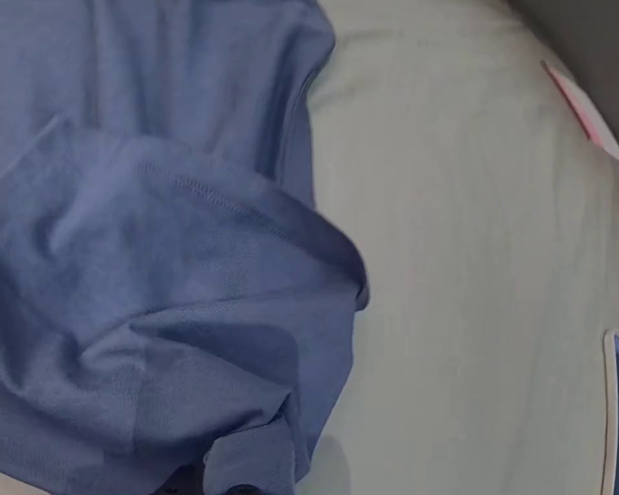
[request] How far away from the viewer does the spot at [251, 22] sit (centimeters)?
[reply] 28.0 cm.
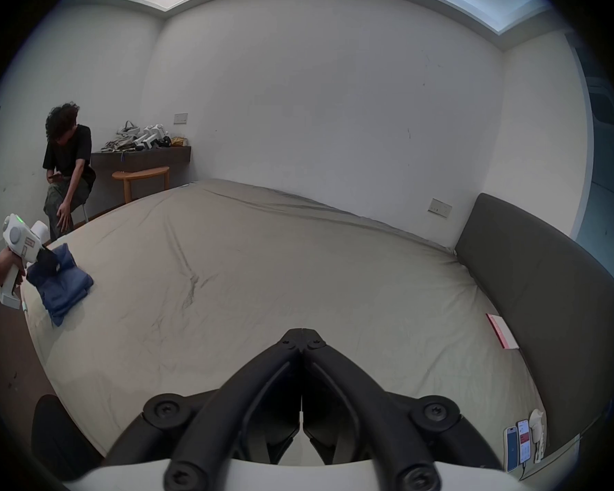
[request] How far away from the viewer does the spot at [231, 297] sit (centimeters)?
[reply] 46.0 cm.
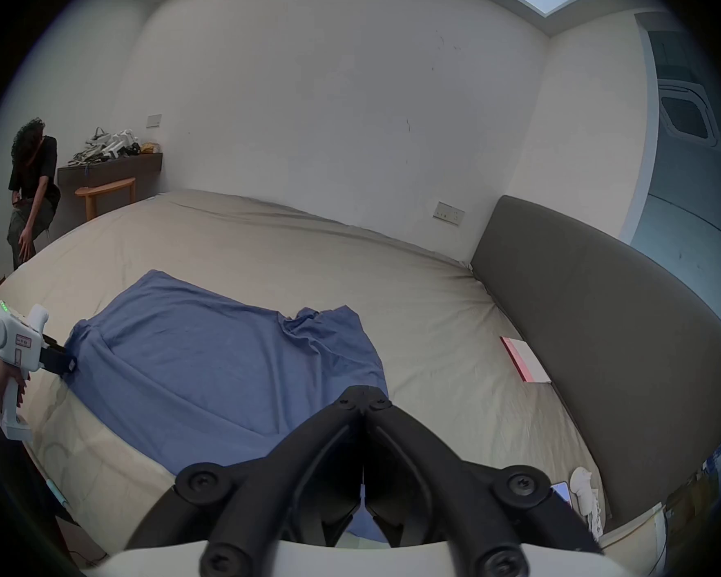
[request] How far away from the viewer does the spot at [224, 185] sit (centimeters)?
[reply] 121.9 cm.
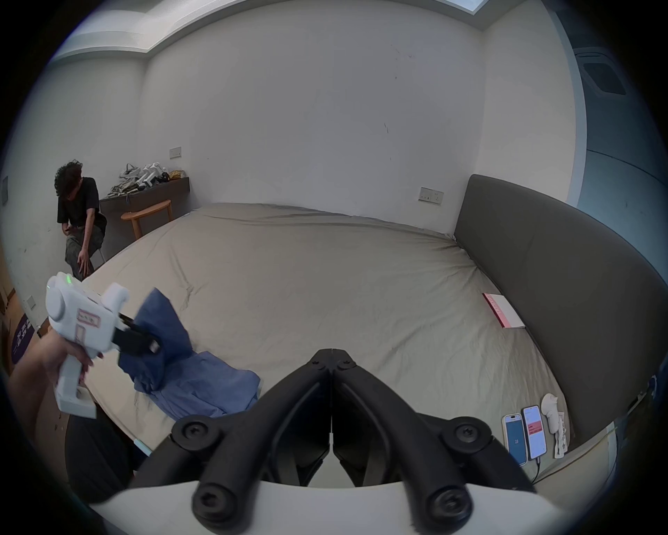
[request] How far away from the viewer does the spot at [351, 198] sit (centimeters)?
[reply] 133.0 cm.
